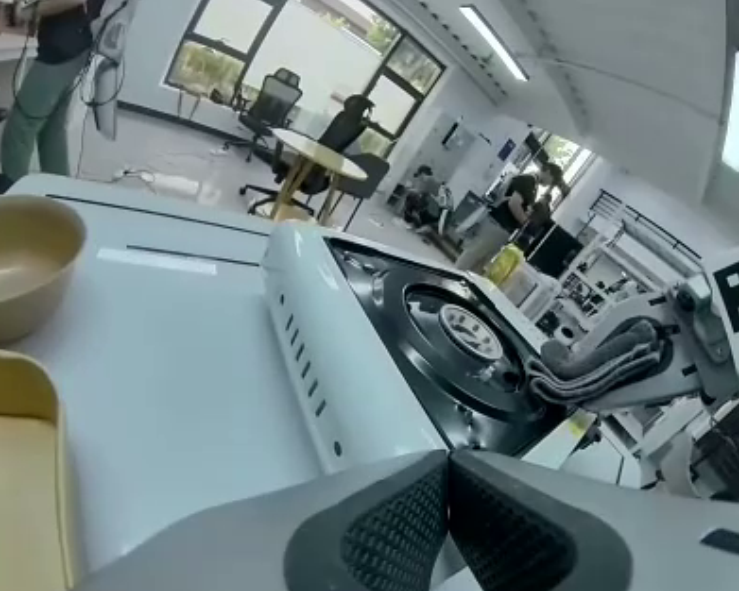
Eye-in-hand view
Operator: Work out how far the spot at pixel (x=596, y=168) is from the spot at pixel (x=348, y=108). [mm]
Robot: 5335 mm
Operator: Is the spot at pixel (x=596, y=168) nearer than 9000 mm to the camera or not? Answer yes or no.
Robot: yes
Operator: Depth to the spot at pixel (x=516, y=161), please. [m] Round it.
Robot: 4.98 m
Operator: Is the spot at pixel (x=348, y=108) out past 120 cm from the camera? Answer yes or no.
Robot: yes
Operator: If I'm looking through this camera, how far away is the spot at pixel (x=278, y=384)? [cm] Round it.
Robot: 22 cm
